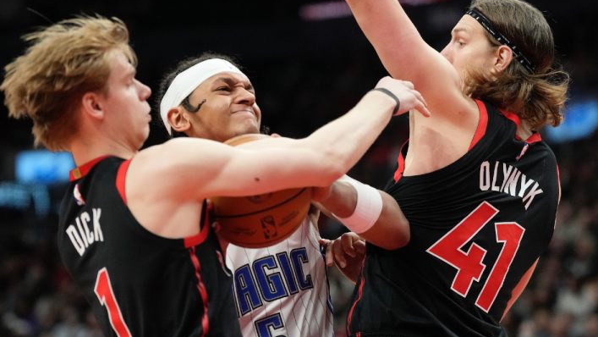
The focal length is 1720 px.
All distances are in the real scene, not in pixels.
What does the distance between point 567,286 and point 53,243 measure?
58.6ft

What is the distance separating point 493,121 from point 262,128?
233 centimetres

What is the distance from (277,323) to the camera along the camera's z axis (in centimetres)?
868

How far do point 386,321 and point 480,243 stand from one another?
57cm

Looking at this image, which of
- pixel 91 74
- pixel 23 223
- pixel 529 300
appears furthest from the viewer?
pixel 23 223

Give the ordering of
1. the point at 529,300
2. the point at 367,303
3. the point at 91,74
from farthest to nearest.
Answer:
the point at 529,300 > the point at 367,303 > the point at 91,74

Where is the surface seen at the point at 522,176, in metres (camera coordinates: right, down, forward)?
(1.05, 0.04, 8.12)

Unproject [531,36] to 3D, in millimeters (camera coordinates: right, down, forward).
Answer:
(1127, -637, 8343)

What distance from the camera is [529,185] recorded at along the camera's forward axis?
814 centimetres

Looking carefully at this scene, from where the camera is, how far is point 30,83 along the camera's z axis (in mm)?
6670

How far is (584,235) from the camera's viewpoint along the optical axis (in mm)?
25083

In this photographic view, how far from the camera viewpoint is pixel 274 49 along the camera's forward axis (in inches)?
1664

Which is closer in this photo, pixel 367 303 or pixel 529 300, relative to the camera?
pixel 367 303

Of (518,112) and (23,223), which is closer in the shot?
(518,112)

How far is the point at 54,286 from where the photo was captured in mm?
36376

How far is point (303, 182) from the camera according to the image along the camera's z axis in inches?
260

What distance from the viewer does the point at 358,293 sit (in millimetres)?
8220

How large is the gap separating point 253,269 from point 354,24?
107 feet

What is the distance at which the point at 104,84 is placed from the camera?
22.3ft

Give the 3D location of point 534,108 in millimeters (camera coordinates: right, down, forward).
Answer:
(1154, -292, 8422)

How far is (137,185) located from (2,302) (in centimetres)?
2974

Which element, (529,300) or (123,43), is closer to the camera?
(123,43)

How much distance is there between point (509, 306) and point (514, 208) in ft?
2.82
